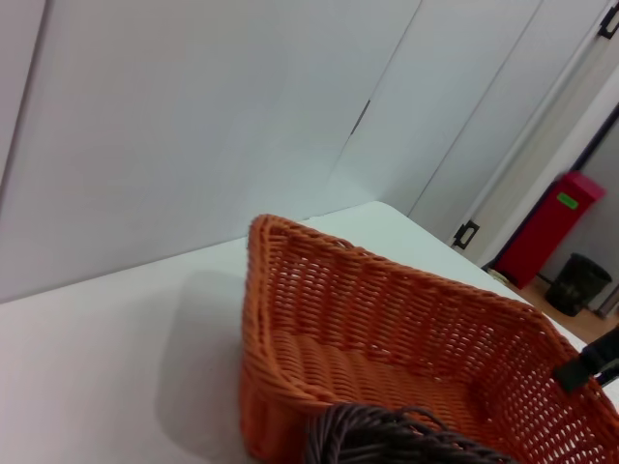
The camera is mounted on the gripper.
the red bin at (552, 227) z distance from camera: 298.6 cm.
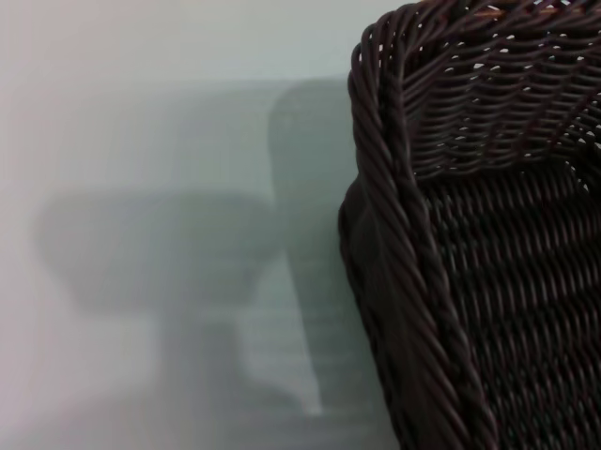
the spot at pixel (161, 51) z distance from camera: 32.0 cm.
